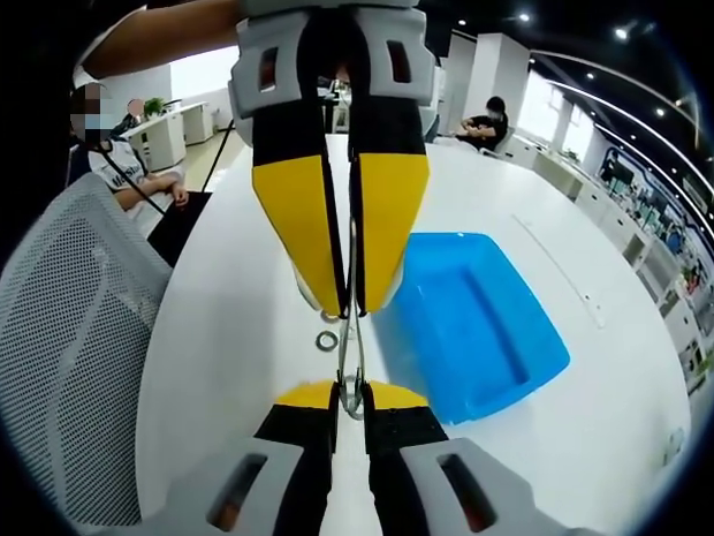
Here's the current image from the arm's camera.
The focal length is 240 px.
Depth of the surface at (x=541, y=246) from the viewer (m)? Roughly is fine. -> 0.36 m.
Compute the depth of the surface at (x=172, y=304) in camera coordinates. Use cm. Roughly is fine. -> 19 cm.
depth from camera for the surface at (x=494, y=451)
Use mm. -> 128 mm.
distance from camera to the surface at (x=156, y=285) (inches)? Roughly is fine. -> 8 in.
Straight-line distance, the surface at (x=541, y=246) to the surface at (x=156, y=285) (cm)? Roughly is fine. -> 59 cm.
